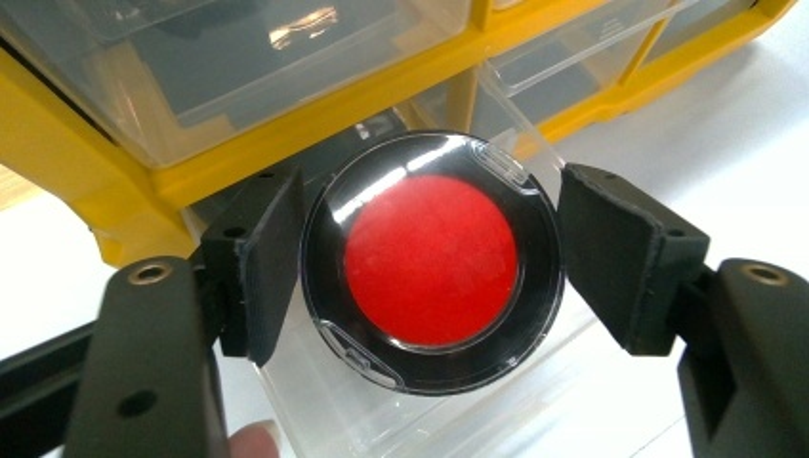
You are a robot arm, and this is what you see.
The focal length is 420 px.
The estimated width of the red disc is 37 mm.
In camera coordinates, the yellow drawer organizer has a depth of 109 mm.
